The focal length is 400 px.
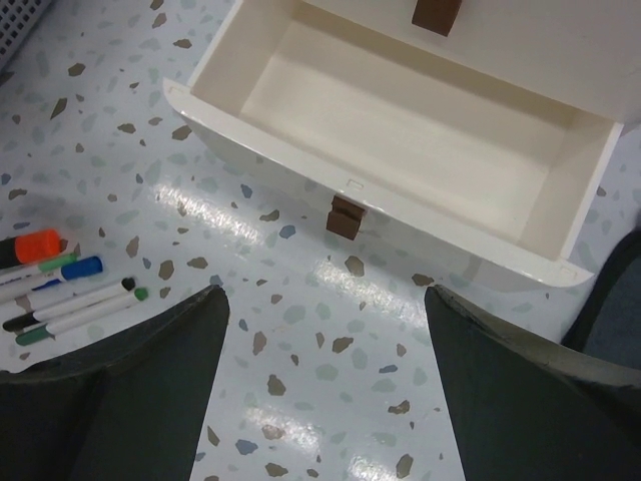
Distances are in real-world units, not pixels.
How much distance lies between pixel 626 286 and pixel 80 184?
0.52 m

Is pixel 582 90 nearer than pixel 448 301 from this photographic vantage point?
No

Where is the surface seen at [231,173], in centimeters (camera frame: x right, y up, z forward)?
(-9.4, 7.1, 38.4)

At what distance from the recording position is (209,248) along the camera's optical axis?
1.219ft

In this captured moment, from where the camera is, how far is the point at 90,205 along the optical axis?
0.38 metres

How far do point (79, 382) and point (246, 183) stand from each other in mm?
332

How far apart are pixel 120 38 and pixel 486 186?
402 millimetres

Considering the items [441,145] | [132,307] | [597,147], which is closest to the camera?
[597,147]

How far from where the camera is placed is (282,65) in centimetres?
30.6

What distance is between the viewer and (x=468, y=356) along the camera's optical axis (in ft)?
0.34

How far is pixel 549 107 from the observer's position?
288 mm

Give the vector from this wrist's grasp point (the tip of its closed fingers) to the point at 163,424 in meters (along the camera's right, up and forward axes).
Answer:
(-0.038, -0.024, -0.057)

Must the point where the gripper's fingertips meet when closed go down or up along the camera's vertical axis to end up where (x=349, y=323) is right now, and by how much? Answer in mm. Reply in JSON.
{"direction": "down", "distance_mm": 51}

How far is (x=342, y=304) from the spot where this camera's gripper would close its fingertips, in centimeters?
21.1

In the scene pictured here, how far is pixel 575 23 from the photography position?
0.569 feet

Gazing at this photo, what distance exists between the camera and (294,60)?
0.31m

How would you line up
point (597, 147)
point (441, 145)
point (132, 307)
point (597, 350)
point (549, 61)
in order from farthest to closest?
point (132, 307), point (597, 350), point (441, 145), point (597, 147), point (549, 61)

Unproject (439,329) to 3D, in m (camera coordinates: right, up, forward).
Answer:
(0.037, -0.028, 0.132)

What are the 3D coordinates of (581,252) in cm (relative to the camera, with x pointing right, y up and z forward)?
(23.1, -0.5, 35.7)

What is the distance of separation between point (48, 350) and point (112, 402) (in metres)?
0.37

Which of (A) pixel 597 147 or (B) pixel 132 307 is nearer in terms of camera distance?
(A) pixel 597 147

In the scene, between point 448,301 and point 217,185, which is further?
point 217,185

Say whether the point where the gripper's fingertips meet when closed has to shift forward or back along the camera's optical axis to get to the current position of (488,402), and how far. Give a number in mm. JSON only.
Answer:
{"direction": "back", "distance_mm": 57}

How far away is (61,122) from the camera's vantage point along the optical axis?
1.315 feet

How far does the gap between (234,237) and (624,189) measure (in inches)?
14.52

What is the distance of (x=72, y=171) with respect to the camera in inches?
15.38

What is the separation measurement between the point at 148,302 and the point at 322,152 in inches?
8.48
